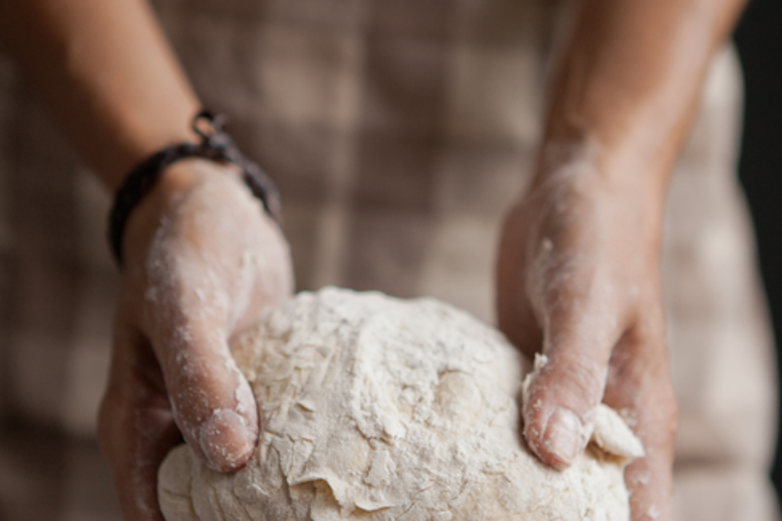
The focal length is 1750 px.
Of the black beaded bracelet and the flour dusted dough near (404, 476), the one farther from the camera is the black beaded bracelet.
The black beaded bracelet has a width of six centimetres.
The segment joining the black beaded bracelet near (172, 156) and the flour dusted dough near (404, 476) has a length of nineteen centimetres.
